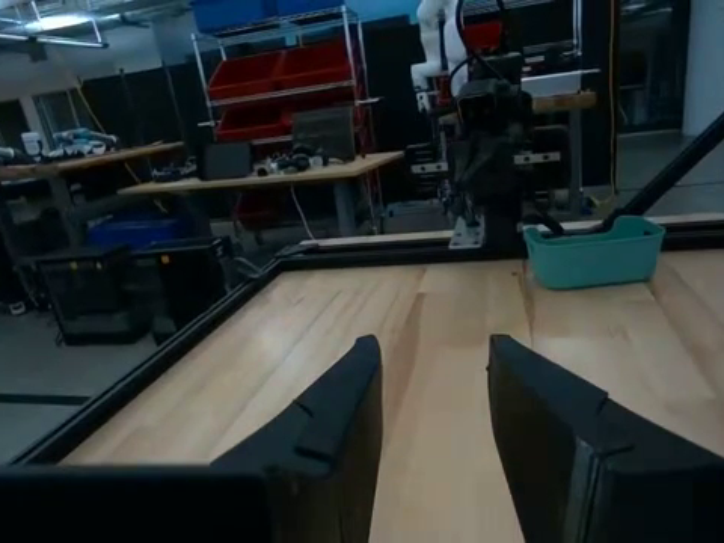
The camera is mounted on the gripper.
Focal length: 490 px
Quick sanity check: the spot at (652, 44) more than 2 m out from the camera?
Yes

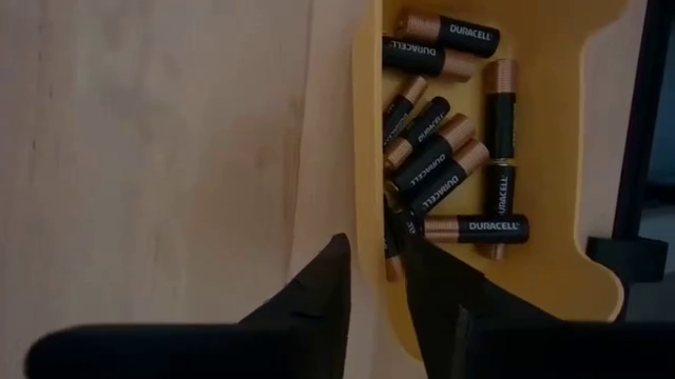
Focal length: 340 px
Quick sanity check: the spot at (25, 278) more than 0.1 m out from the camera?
Yes

